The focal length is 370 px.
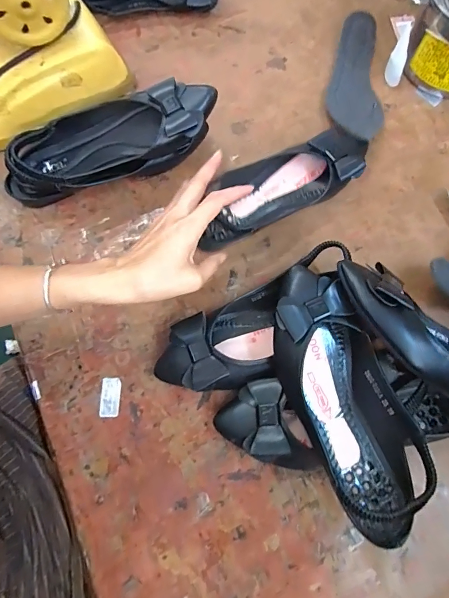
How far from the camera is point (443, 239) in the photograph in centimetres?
43.8

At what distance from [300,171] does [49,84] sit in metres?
0.337

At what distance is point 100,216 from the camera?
48.2cm

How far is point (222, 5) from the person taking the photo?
0.544 meters

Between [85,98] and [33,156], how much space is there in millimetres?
115

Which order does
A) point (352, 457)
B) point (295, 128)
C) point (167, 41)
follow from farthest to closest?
1. point (167, 41)
2. point (295, 128)
3. point (352, 457)

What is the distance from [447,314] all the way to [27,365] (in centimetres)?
49.3

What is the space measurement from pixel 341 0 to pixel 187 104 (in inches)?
14.39

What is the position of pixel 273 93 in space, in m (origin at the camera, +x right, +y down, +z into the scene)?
(0.073, -0.307, 0.509)

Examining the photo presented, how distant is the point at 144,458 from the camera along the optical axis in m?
0.412

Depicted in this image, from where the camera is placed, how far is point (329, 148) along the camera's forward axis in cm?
43.3

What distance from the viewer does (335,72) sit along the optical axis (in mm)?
504

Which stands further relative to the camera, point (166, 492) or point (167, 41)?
point (167, 41)

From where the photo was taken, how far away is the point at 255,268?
0.452 meters

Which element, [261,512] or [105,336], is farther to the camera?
[105,336]

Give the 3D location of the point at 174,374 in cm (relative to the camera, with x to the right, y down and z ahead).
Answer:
(-5.0, 7.6, 40.1)

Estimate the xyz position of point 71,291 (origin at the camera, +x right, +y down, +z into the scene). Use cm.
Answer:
(-13.2, -1.0, 33.9)

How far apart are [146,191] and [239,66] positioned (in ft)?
0.814

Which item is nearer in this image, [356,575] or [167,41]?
[356,575]

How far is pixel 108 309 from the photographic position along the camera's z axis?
45.3cm

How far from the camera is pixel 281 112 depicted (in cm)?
50.3

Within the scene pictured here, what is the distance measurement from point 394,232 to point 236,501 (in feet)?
1.179

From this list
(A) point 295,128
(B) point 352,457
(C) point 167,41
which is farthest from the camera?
(C) point 167,41
